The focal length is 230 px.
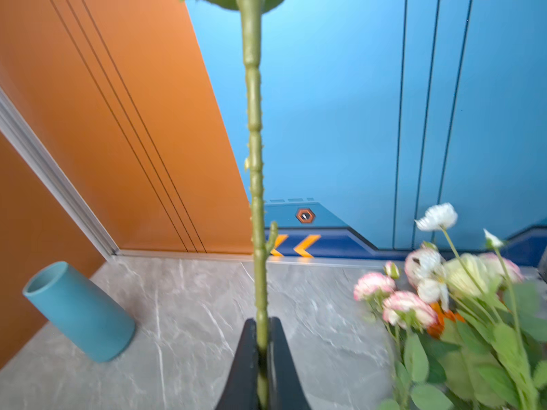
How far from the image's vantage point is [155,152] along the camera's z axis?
21.94 inches

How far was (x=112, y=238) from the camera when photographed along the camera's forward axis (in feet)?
2.73

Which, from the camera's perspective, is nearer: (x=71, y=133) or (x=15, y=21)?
(x=15, y=21)

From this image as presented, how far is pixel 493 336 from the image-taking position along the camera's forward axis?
300mm

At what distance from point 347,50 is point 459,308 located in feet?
1.31

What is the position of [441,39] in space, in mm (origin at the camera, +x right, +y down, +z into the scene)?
(232, -216, 323)

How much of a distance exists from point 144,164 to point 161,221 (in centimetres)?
18.8

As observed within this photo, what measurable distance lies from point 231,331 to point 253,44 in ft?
1.71

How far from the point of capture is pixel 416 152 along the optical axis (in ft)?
1.36

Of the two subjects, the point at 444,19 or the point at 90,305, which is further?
the point at 90,305

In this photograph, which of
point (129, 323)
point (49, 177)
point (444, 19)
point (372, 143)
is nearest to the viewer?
point (444, 19)

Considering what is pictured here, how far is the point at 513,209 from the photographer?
433mm

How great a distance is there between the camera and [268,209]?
57.0cm

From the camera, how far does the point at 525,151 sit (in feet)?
1.24

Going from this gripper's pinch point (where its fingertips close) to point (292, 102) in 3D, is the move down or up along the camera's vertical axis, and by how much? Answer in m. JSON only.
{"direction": "up", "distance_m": 0.223}

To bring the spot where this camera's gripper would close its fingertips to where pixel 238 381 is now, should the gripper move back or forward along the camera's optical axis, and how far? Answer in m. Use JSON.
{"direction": "back", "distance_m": 0.032}

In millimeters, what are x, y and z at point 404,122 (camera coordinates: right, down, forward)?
(219, -131, 393)

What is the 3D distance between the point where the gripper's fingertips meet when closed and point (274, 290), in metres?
0.47

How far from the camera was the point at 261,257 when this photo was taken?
0.263ft

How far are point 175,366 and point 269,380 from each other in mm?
493

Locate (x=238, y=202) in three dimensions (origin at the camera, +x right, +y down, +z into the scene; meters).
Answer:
(-0.092, -0.007, 0.583)

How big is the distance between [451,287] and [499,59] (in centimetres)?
30.9

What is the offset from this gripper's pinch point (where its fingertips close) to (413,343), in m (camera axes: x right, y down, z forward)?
(0.196, 0.129, 0.234)

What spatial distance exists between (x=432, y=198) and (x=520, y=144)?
0.452 ft

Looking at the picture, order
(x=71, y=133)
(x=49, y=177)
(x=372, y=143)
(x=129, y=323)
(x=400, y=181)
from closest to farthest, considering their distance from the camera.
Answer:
(x=372, y=143)
(x=400, y=181)
(x=129, y=323)
(x=71, y=133)
(x=49, y=177)

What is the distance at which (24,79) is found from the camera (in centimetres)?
52.5

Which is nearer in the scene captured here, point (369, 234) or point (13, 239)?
point (369, 234)
